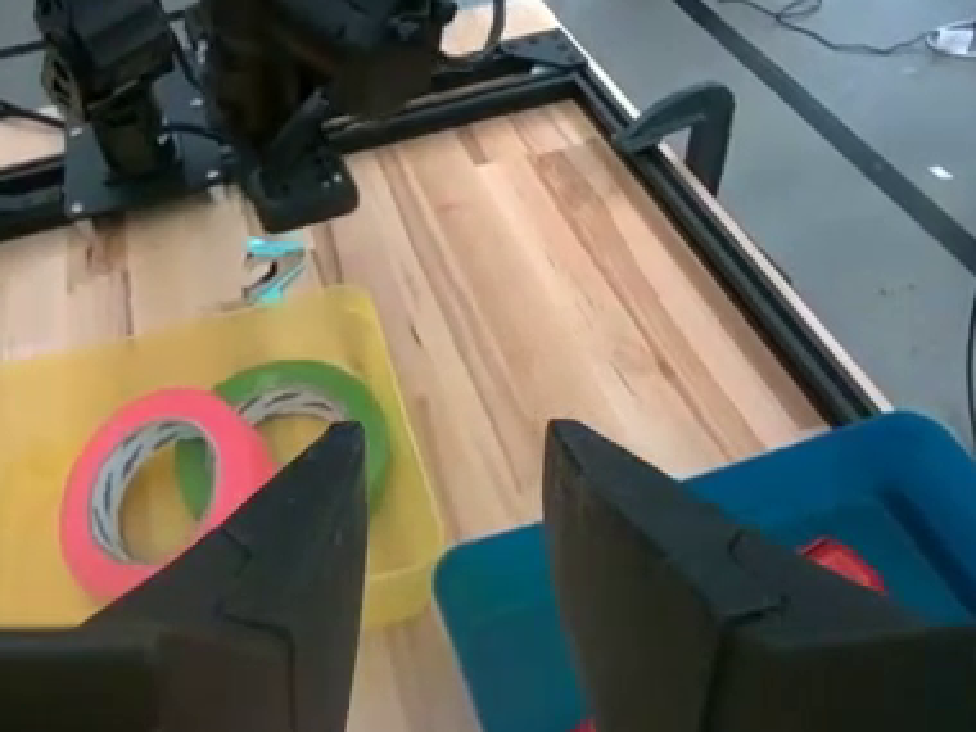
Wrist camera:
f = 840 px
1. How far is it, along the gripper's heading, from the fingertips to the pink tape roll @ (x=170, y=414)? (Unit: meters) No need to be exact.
0.32
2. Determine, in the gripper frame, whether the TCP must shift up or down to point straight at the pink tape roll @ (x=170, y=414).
down
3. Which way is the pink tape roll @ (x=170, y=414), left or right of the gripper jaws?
left
